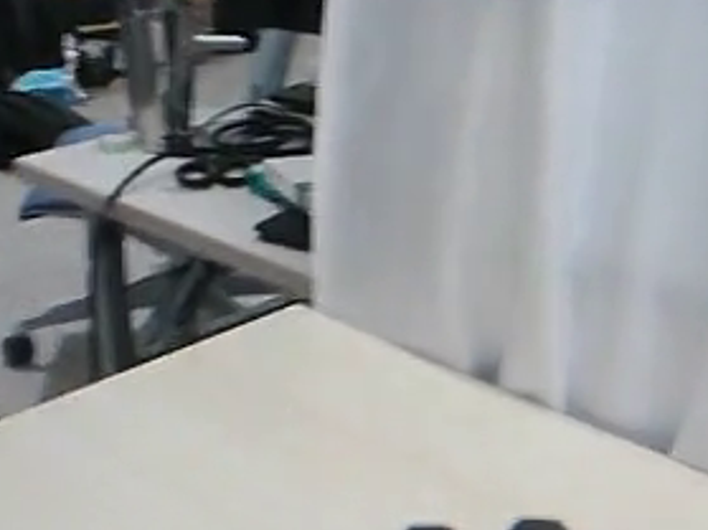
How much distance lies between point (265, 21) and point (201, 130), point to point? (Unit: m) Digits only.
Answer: 0.142
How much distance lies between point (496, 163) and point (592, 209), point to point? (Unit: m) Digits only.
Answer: 0.073
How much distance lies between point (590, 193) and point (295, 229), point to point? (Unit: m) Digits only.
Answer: 0.404
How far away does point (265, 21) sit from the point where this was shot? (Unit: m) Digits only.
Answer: 1.431
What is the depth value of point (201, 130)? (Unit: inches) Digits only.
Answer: 56.6
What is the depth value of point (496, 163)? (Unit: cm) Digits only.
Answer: 85.1
